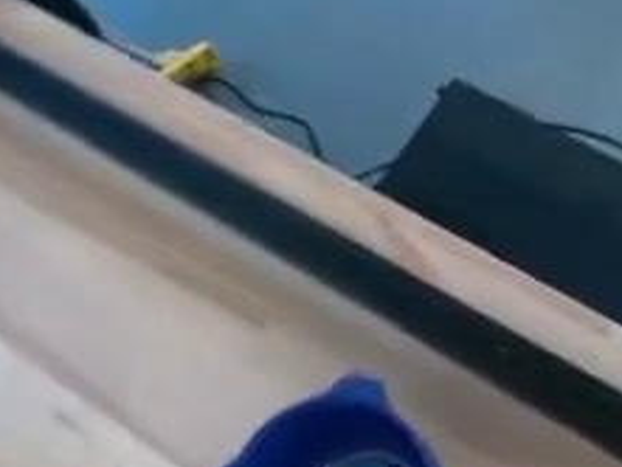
* **pixel x=142, y=7 z-depth:** 1.65 meters.
* **3D dist pixel x=536, y=80 to pixel x=144, y=263:** 1.04 meters.
* **closer: pixel x=372, y=88 or pixel x=226, y=164:** Pixel x=226, y=164.
* **closer: pixel x=336, y=63 or pixel x=144, y=263:** Pixel x=144, y=263.
* **pixel x=536, y=80 depth (from camera):** 1.35 meters.
* **measured depth of pixel x=584, y=23:** 1.36 meters.
